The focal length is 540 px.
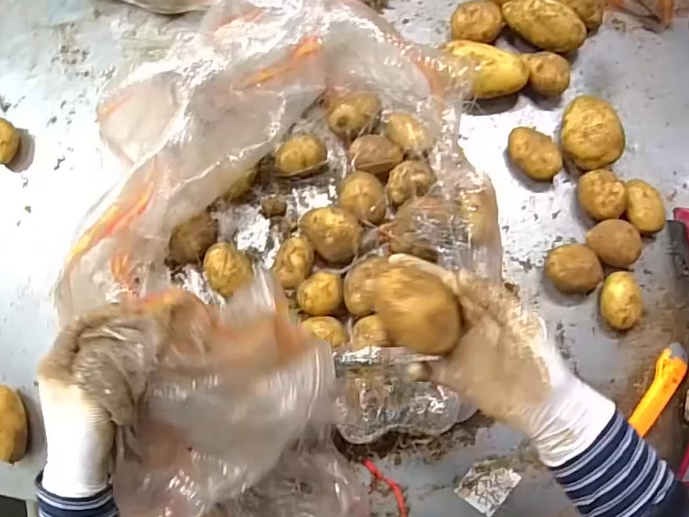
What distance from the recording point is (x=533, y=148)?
22.97 inches

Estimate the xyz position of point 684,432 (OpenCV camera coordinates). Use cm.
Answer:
(39.5, 18.7, 51.4)

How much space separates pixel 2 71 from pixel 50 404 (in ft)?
2.247

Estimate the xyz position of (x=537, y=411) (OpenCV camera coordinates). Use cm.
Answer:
(12.9, 9.9, 33.6)

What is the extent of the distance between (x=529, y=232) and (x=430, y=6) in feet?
1.104

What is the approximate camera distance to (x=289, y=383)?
43.0cm

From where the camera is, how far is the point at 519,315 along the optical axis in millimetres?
332

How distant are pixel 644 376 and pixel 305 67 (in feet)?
1.748

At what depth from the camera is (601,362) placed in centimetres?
57.2

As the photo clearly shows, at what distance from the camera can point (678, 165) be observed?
24.25 inches

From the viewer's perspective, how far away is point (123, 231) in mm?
560

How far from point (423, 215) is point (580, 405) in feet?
0.935

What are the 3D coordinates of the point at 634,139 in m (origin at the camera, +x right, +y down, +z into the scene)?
(0.375, -0.167, 0.627)

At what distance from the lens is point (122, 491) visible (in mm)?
375

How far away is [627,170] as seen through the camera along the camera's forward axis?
24.16 inches

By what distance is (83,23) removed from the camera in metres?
0.730

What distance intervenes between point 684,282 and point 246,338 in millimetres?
526
